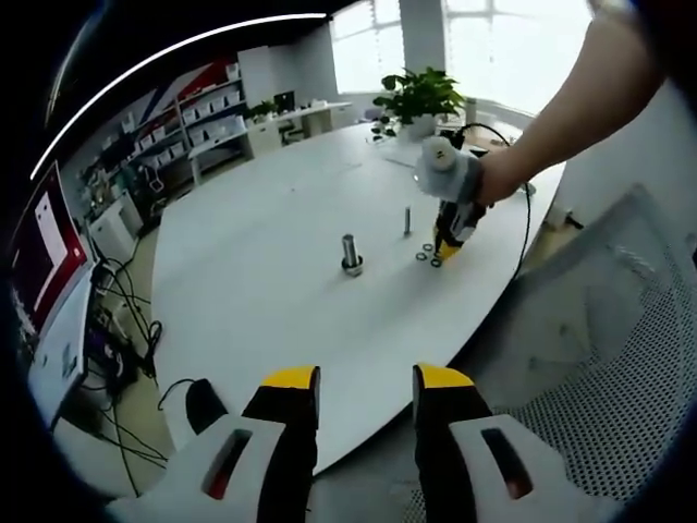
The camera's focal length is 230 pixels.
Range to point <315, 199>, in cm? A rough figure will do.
About 58 centimeters.

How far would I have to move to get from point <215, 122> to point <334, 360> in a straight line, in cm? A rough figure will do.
~561 centimeters

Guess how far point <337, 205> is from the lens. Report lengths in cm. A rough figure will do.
54 centimeters from the camera.

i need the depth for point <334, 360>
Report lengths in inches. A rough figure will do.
Around 11 inches.

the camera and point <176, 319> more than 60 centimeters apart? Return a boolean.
False

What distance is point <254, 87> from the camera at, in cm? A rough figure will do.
About 355 centimeters.

